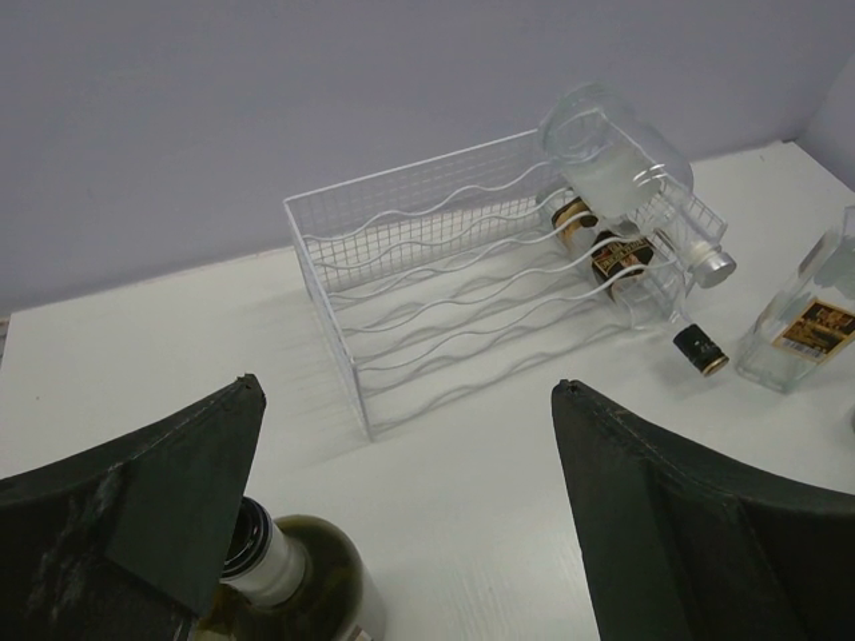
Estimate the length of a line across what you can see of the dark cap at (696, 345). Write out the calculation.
Physical span: about 5.1 cm
Edges: (681, 331), (720, 369)
Span in pixels = sqrt((720 - 681)^2 + (369 - 331)^2) = 54 px
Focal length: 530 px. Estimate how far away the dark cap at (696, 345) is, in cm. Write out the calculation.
Depth = focal length * physical span / span in pixels = 530 * 5.1 / 54 = 50.1 cm
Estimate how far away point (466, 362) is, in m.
0.565
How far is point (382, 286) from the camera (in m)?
0.625
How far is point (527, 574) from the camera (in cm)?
44.0
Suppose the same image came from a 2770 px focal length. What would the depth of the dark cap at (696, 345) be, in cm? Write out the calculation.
Depth = focal length * physical span / span in pixels = 2770 * 5.1 / 54 = 261.6 cm
